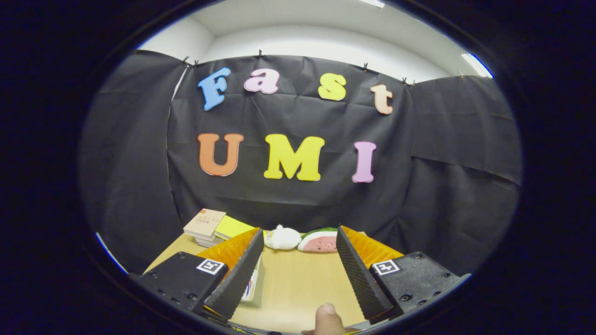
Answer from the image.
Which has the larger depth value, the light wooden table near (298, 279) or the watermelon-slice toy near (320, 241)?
the watermelon-slice toy
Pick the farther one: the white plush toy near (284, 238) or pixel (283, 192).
pixel (283, 192)
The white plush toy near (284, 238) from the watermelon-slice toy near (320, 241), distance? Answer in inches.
~7.0 inches
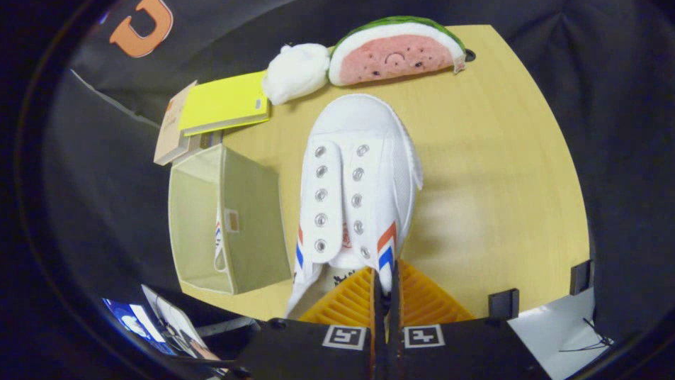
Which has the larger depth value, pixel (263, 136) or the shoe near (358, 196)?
pixel (263, 136)
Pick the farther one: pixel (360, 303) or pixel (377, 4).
pixel (377, 4)
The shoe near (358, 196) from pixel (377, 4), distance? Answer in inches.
~23.4 inches
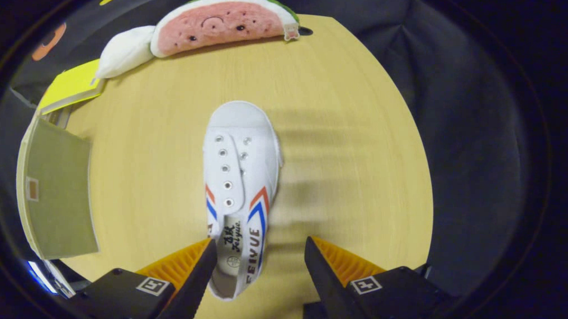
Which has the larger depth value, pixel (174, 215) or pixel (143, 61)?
pixel (143, 61)
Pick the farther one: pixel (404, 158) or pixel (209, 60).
pixel (209, 60)
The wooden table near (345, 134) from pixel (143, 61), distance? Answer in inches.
~17.6 inches
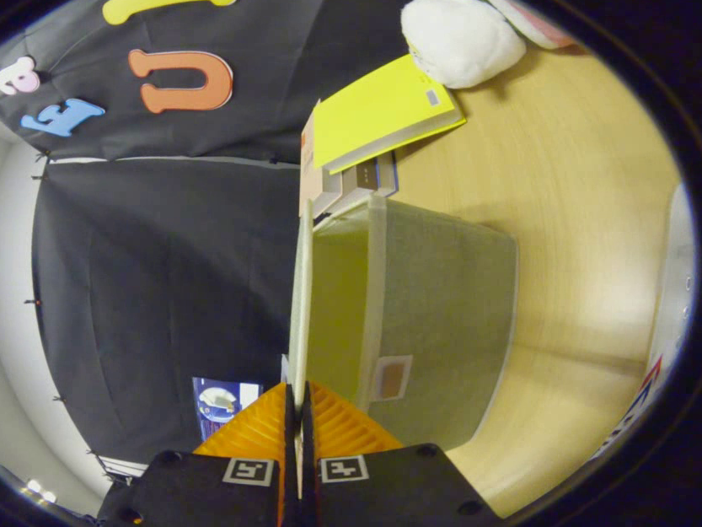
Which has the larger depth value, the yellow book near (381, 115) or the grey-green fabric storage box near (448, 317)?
the yellow book
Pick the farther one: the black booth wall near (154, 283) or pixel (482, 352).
the black booth wall near (154, 283)
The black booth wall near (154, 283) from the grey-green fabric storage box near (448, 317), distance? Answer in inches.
~42.2 inches
